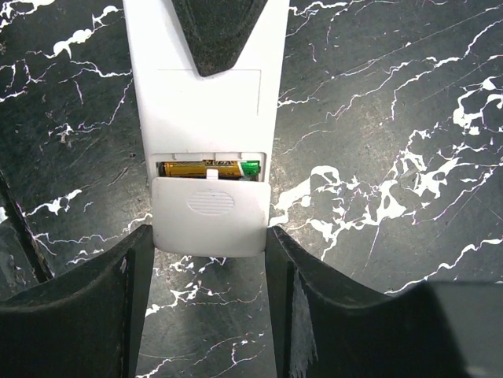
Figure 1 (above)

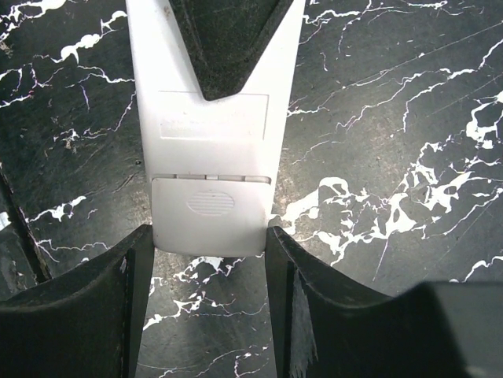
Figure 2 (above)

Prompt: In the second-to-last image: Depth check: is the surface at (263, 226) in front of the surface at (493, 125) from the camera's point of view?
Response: Yes.

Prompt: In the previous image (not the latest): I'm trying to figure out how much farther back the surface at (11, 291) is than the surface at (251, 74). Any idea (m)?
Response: Roughly 0.109 m.

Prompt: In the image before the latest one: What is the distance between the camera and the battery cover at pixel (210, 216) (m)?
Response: Roughly 0.140 m.

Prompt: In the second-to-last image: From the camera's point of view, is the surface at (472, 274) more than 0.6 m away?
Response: No.

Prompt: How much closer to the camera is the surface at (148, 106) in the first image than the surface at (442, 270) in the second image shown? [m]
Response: 0.132 m.

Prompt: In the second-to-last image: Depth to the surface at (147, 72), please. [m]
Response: Roughly 0.117 m.

